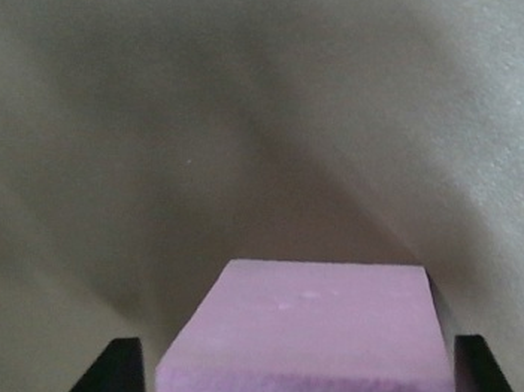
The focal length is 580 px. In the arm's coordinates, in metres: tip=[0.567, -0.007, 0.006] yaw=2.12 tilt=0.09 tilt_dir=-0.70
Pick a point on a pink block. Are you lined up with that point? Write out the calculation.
Pink block: at (306, 374)
Where the gripper would land: (299, 347)
Offset right in the picture ≈ 0.009 m
Offset up in the picture ≈ 0.023 m, after correcting for the viewing angle (in raw pixels, the point is below the landing spot)
Picture right, in the arm's axes = (cos(yaw), sin(yaw)) = (cos(2.12), sin(2.12)) = (-0.522, 0.853)
Picture up, in the arm's axes = (-sin(yaw), cos(yaw)) = (-0.853, -0.522)
Move = offset right × picture right + offset up × picture up = 0.009 × (-0.522, 0.853) + 0.023 × (-0.853, -0.522) = (-0.024, -0.004) m
Target = tip + move = (0.567, -0.007) + (-0.024, -0.004) = (0.543, -0.011) m
Distance to move = √((-0.024)² + (-0.004)²) = 0.024 m
Lined up (within 0.02 m)? 0.024 ≥ 0.02, so no
